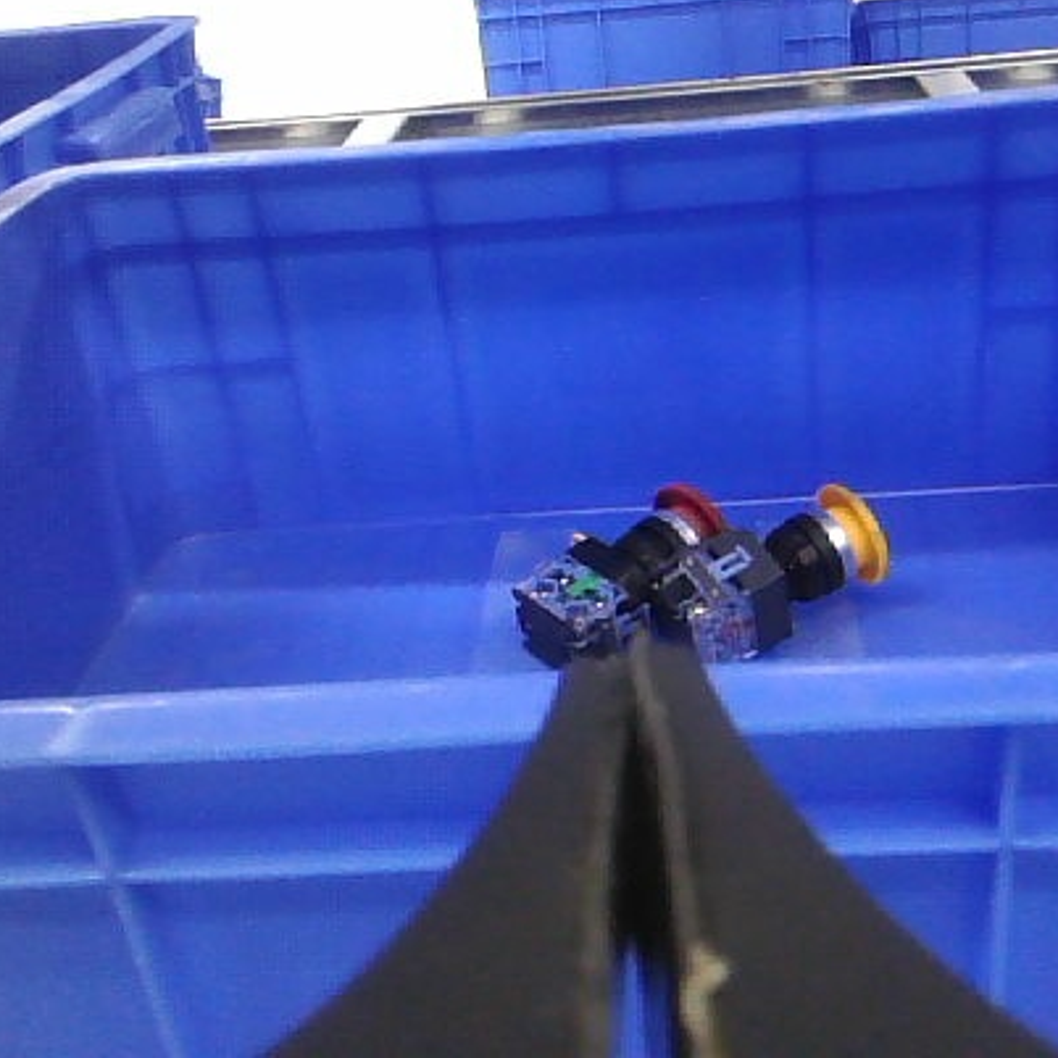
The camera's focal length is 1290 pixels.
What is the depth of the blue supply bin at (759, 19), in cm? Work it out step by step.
Physical size ≈ 42.0 cm
Edge pixels: (481, 44), (848, 12)
Size in the image = sqrt((848 - 481)^2 + (44 - 12)^2) = 368 px
Distance from the camera = focal length * physical size / size in the image = 1290 * 42.0 / 368 = 147.2 cm
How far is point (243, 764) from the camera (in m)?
0.196
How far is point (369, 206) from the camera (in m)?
0.478
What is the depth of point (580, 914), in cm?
7.4
